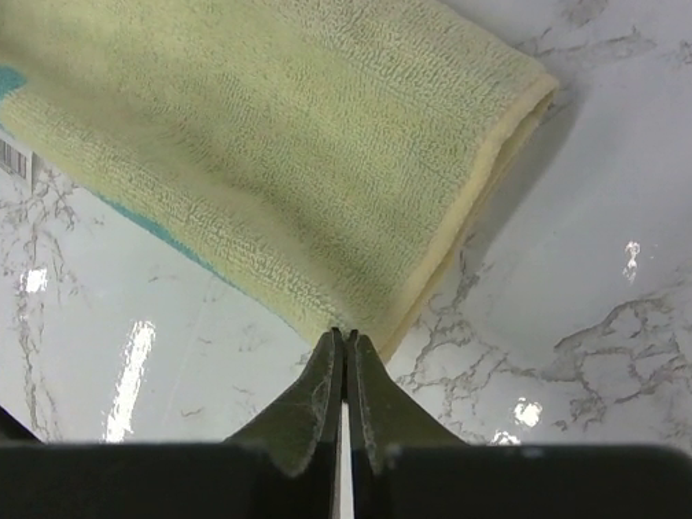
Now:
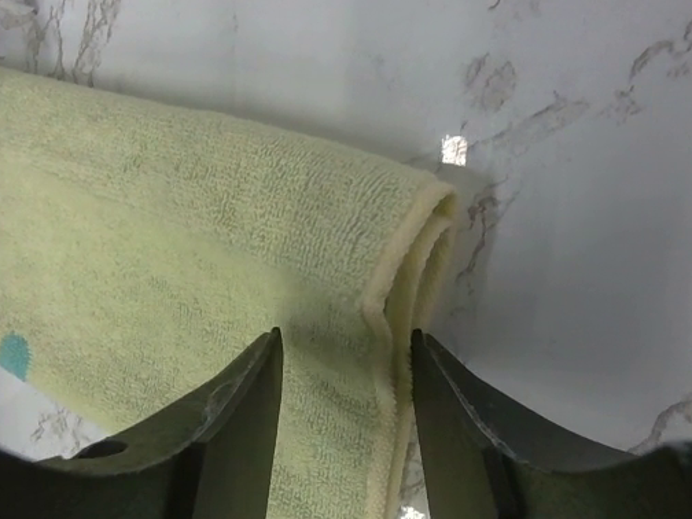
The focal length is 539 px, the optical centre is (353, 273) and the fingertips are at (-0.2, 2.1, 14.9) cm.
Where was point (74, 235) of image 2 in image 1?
[140, 9]
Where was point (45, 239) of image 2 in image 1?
[99, 6]
